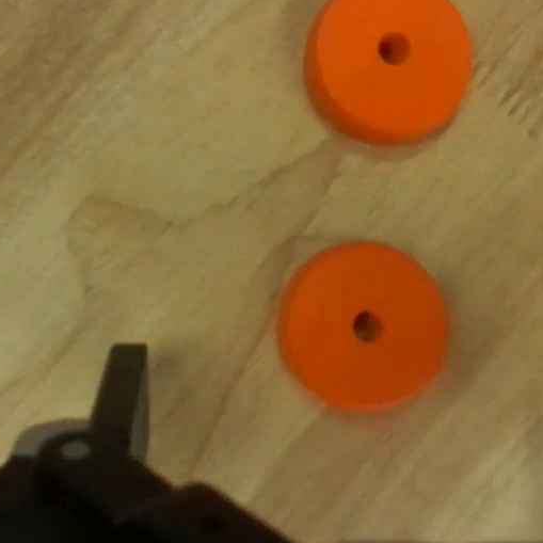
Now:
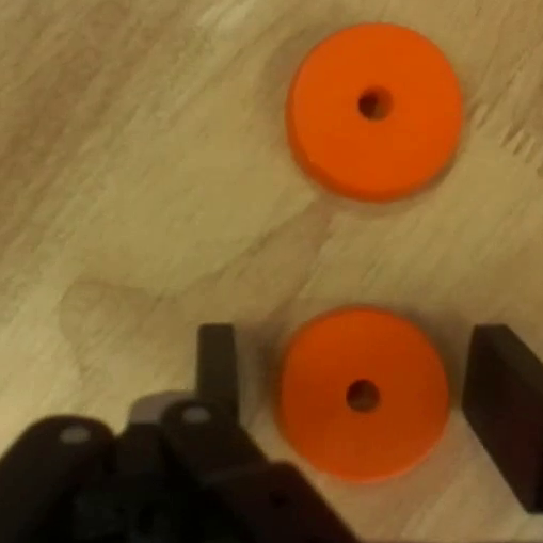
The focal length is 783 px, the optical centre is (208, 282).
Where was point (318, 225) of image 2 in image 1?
[328, 164]
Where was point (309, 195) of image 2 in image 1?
[322, 135]
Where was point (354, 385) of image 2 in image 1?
[359, 316]
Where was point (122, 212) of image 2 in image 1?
[137, 134]
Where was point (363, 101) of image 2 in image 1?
[383, 46]
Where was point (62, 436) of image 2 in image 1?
on the gripper
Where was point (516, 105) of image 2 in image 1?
[514, 69]
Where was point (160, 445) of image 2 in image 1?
on the gripper
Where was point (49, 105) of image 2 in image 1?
[70, 20]
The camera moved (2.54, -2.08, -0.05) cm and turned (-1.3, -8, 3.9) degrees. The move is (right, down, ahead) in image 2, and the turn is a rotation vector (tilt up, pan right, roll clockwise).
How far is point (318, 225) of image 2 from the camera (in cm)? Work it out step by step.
In image 1: (328, 164)
Lens distortion: small
Corrected for the turn = (328, 164) rotated by (1.3, 8, -3.9) degrees = (434, 130)
Parallax in x = 434 - 318 = 116 px
Pixels from centre = 434 - 208 = 226 px
Depth = (focal length * move right - pixels from centre * move ahead) / parallax = (783 * 2.54 - 226 * (-0.05)) / 116 = (1988.82 - (-11.3)) / 116 = 2000.12 / 116 = 17.2 cm
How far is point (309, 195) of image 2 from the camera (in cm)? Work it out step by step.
In image 1: (322, 135)
Lens distortion: small
Corrected for the turn = (322, 135) rotated by (1.3, 8, -3.9) degrees = (426, 100)
Parallax in x = 426 - 309 = 117 px
Pixels from centre = 426 - 208 = 218 px
Depth = (focal length * move right - pixels from centre * move ahead) / parallax = (783 * 2.54 - 218 * (-0.05)) / 117 = (1988.82 - (-10.9)) / 117 = 1999.72 / 117 = 17.1 cm
